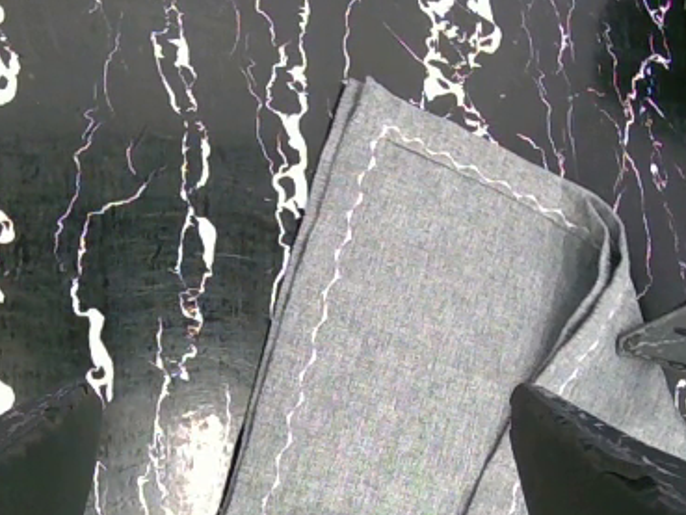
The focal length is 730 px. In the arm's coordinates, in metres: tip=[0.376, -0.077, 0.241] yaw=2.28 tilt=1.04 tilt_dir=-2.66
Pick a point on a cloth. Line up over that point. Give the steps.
Cloth: pixel (458, 274)
Where the gripper would land: (145, 398)
Gap right in the image ~ 0.179 m
Gap up in the image ~ 0.076 m
Image right, in the arm's axes = (cos(yaw), sin(yaw)) = (cos(2.28), sin(2.28)) = (-0.651, 0.759)
Image up, in the arm's axes = (-sin(yaw), cos(yaw)) = (-0.759, -0.651)
Move = gap right * image right + gap up * image up = 0.179 * (-0.651, 0.759) + 0.076 * (-0.759, -0.651) = (-0.174, 0.086) m
Target = tip + move = (0.376, -0.077) + (-0.174, 0.086) = (0.202, 0.009) m
Length of the move = sqrt((-0.174)**2 + 0.086**2) = 0.194 m
Lined up before moving (within 0.02 m)? 0.194 >= 0.02, so no
